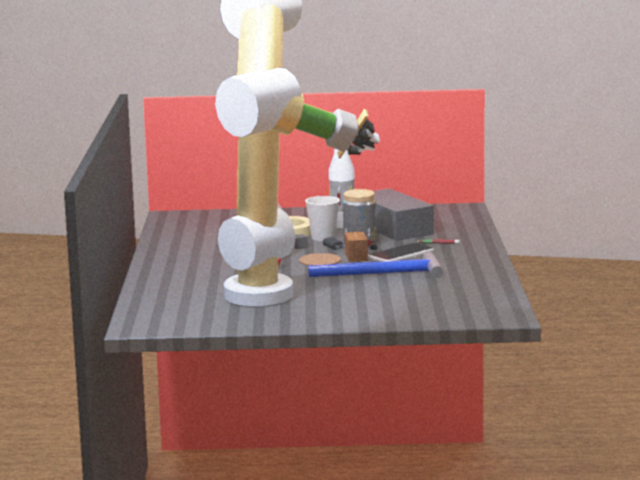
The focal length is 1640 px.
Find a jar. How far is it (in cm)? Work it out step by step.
Pixel: (360, 214)
Edges: (343, 218), (375, 218)
Size in pixels = 375 - 343 = 32 px
Real size ≈ 7.3 cm
Distance from the camera = focal length * real size / size in pixels = 1640 * 7.3 / 32 = 374.1 cm
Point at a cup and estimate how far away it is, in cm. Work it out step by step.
Pixel: (322, 216)
Edges: (308, 218), (336, 218)
Size in pixels = 336 - 308 = 28 px
Real size ≈ 6.5 cm
Distance from the camera = focal length * real size / size in pixels = 1640 * 6.5 / 28 = 380.7 cm
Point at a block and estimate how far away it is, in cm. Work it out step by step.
Pixel: (356, 246)
Edges: (356, 232), (356, 260)
Size in pixels = 260 - 232 = 28 px
Real size ≈ 6.5 cm
Distance from the camera = focal length * real size / size in pixels = 1640 * 6.5 / 28 = 380.7 cm
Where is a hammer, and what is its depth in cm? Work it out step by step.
Pixel: (379, 267)
Edges: (332, 264), (439, 265)
Size in pixels = sqrt((439 - 332)^2 + (265 - 264)^2) = 107 px
Real size ≈ 23.0 cm
Distance from the camera = focal length * real size / size in pixels = 1640 * 23.0 / 107 = 352.5 cm
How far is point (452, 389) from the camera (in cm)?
438.0
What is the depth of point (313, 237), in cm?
382.7
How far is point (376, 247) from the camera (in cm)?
373.4
